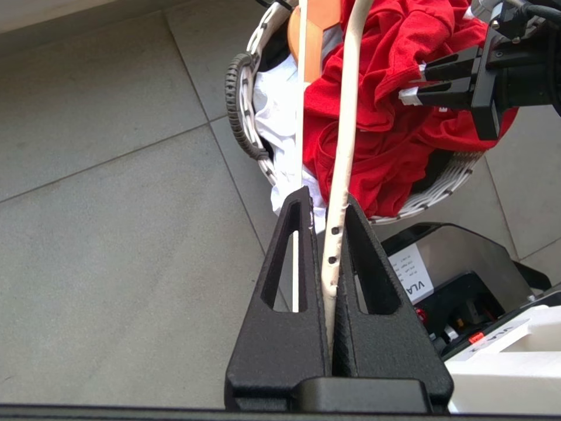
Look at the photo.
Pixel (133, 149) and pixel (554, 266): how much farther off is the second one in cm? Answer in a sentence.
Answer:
From the viewpoint, pixel (554, 266) is farther than pixel (133, 149) by approximately 24.4 cm.
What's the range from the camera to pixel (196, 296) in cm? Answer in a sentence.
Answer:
In this image, the depth of pixel (196, 296) is roughly 81.7 cm.
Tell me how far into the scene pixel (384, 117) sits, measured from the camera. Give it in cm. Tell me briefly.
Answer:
The scene depth at pixel (384, 117) is 44.5 cm.
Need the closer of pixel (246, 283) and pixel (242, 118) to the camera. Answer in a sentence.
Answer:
Pixel (246, 283) and pixel (242, 118) differ in depth, and the closer of them is pixel (242, 118).
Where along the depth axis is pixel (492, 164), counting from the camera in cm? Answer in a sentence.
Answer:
Seen from the camera, pixel (492, 164) lies at a depth of 94.7 cm.
